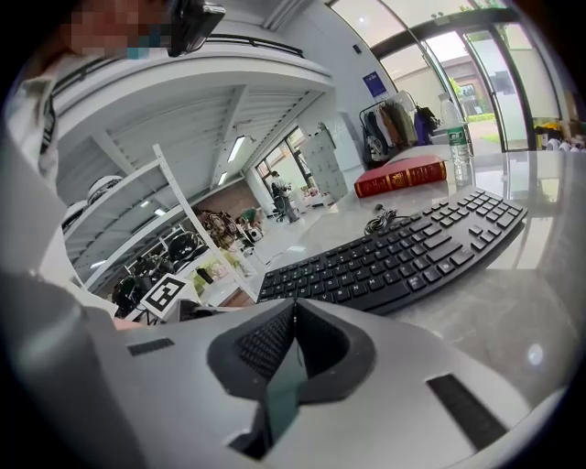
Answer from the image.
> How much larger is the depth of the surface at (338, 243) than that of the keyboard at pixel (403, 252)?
0.130 meters
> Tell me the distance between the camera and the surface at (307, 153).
3.112 meters
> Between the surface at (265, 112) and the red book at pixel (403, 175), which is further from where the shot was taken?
The surface at (265, 112)
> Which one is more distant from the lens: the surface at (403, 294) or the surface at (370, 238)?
The surface at (370, 238)
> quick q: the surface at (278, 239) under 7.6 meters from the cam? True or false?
True
